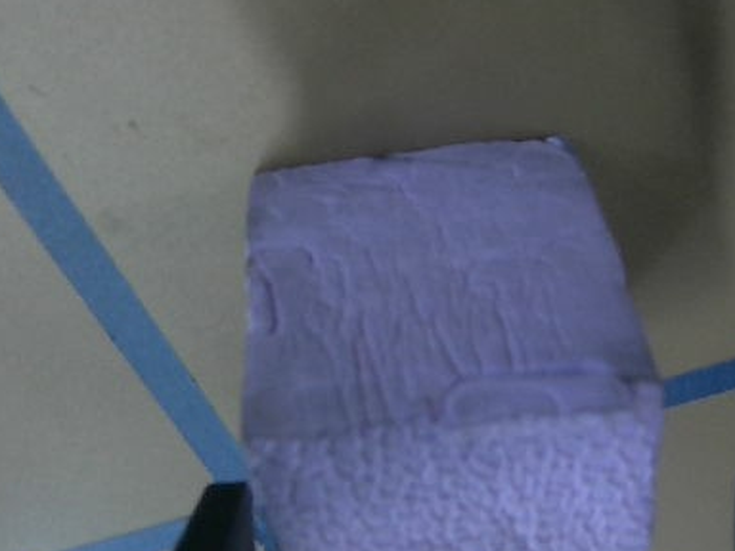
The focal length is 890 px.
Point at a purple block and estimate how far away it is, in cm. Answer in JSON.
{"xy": [448, 377], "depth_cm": 11.9}
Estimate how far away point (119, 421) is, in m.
0.198
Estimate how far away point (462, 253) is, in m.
0.139
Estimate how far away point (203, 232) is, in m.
0.172
